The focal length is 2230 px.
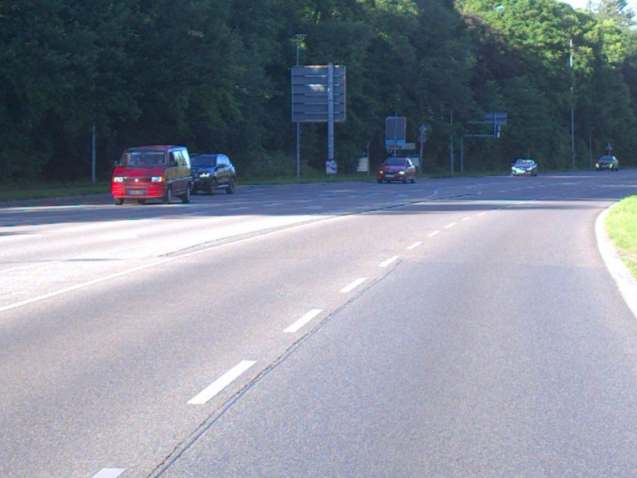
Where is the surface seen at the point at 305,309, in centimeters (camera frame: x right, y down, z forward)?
(-14, 73, 2341)

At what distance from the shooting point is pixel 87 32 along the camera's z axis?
7930 cm

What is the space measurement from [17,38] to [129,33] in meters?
4.37

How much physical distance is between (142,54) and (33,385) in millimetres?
63785

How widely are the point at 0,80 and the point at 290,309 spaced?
5296 cm

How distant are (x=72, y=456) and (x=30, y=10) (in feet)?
213

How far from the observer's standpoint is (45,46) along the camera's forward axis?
249ft

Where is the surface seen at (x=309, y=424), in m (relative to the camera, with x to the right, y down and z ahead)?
(-0.06, 1.12, 13.49)

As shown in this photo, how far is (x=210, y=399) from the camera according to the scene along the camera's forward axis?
579 inches

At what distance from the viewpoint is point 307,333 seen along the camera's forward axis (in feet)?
66.3

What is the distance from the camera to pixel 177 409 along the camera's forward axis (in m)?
14.2

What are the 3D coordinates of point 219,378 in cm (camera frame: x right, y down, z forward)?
(-72, 100, 1613)

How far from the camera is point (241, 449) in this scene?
40.4 ft

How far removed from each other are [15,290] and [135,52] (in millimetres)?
52820

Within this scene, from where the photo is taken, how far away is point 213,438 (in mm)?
12706

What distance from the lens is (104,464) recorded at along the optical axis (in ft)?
37.8

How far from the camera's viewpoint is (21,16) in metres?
79.7
